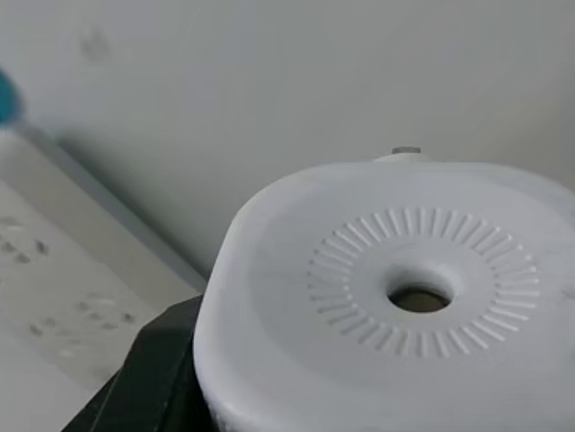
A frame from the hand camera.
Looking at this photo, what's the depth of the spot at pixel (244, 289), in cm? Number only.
7.7
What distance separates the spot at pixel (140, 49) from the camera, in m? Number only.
0.224
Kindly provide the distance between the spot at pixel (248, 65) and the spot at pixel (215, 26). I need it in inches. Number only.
0.6
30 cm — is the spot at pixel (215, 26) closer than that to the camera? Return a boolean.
True
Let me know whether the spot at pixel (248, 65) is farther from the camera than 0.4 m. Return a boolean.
False
